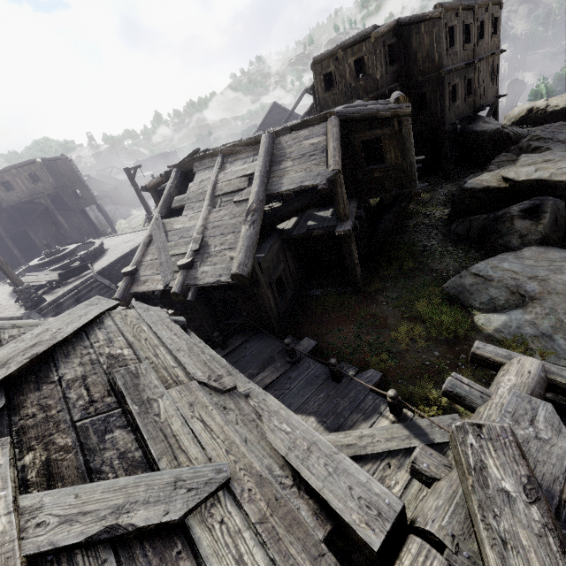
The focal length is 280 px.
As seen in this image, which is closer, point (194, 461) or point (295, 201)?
point (194, 461)

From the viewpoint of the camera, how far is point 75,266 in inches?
677

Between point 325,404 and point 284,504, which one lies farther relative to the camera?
point 325,404

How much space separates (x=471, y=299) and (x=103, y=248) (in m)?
23.4

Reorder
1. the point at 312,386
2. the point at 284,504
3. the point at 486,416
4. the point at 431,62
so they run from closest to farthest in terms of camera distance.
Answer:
the point at 284,504, the point at 486,416, the point at 312,386, the point at 431,62

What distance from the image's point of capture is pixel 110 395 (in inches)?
114

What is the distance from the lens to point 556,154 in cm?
1098

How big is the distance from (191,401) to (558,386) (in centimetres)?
391

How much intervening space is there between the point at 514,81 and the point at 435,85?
52153 millimetres

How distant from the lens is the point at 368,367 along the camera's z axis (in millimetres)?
7465

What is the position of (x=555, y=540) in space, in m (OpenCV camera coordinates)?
(1.44, 1.36, 1.49)

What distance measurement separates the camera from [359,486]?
7.45ft

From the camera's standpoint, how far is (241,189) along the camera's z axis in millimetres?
9844

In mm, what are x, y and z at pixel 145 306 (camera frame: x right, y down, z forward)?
(-2316, 395, 4766)

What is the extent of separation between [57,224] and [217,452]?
39247 millimetres

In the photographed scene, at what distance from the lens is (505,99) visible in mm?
51094

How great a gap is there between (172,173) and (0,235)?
33.2 meters

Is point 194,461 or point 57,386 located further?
point 57,386

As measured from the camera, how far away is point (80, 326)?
3650 mm

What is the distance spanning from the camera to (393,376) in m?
7.08

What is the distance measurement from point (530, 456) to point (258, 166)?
31.0 feet

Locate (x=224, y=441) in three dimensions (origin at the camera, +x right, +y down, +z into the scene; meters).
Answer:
(-0.56, 1.51, 2.69)

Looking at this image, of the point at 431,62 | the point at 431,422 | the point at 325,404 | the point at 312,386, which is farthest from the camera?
the point at 431,62
